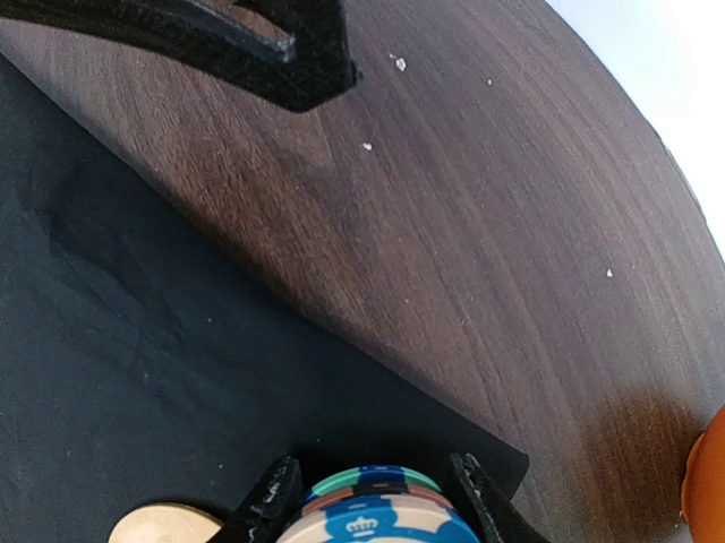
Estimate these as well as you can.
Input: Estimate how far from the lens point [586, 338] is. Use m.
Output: 0.140m
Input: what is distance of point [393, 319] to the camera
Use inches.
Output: 4.9in
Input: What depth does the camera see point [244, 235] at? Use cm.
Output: 12.2cm
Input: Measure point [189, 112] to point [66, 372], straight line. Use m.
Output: 0.105m
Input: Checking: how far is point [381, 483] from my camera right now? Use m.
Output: 0.069m
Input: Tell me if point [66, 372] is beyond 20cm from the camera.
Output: No
